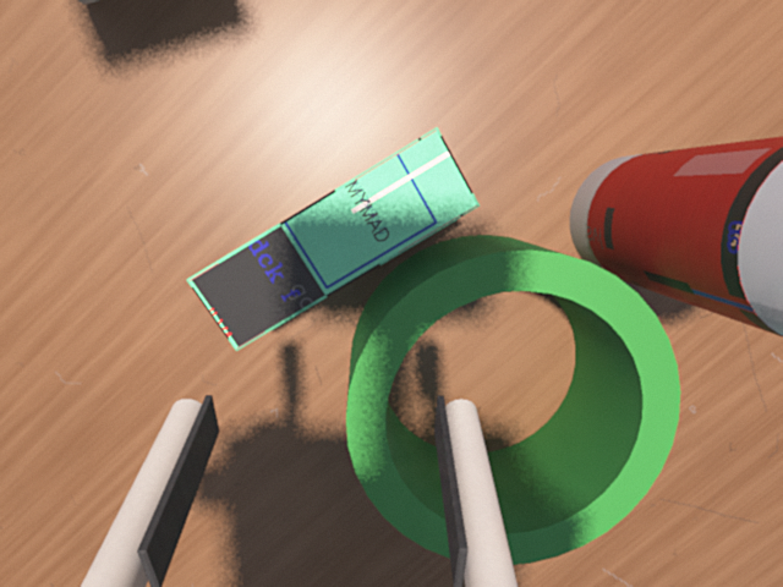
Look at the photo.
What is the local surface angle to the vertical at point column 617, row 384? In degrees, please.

0 deg

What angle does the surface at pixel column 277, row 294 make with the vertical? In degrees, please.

90 deg

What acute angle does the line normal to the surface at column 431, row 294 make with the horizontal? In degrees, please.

90 deg

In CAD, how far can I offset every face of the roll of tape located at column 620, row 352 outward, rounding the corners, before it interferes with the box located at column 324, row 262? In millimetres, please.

10mm

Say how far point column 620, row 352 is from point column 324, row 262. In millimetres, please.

93mm

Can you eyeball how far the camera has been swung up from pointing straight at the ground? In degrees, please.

12 deg

